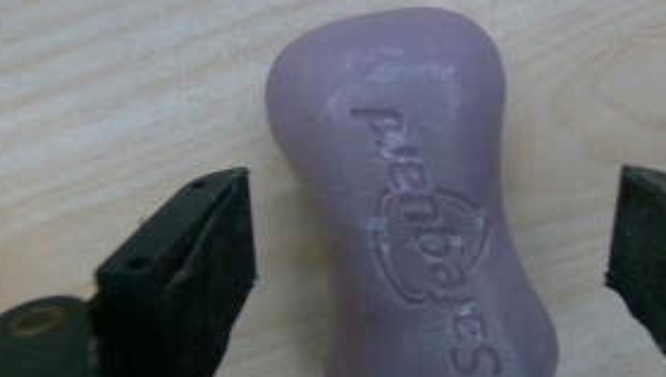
Q1. Can you see the soap? True or false?
A1. true

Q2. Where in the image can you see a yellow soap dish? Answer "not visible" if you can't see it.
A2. not visible

